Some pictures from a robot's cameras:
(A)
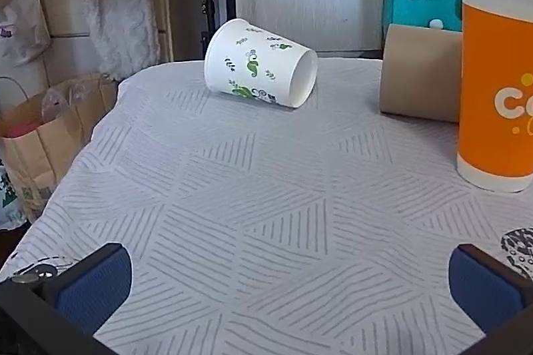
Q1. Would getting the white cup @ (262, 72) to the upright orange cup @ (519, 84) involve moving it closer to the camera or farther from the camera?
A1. Closer.

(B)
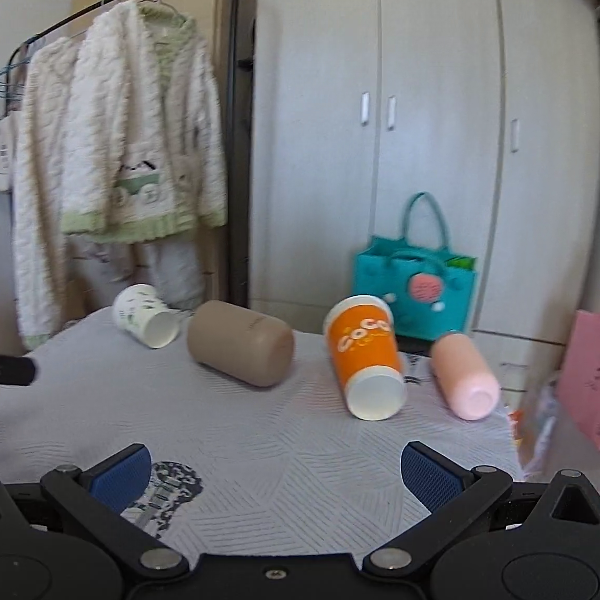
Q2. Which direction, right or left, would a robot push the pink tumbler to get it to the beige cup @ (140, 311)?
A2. Left.

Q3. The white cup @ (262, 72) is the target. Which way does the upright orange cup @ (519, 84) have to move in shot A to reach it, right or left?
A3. Left.

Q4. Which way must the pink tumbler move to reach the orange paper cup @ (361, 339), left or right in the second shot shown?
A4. Left.

